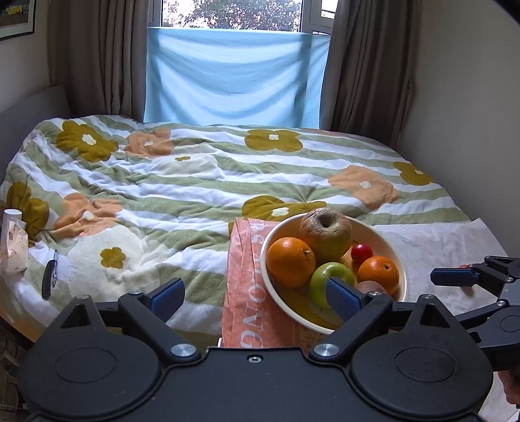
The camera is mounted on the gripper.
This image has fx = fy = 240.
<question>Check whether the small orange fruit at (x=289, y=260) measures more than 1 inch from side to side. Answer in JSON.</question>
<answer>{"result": true}</answer>
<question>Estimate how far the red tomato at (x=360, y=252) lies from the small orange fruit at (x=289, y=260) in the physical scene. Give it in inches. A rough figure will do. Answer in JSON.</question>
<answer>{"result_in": 5}</answer>
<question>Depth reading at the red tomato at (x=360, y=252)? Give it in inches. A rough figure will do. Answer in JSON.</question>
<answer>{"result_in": 12}</answer>
